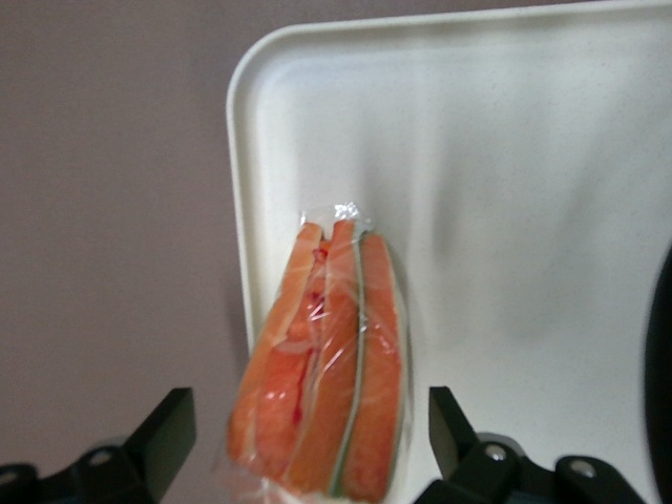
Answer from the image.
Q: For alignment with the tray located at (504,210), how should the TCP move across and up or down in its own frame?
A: 82 millimeters to the right and 68 millimeters up
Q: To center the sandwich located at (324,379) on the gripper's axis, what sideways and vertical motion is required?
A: 5 millimeters to the right and 17 millimeters up
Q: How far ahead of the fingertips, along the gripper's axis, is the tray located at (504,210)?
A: 32 millimeters
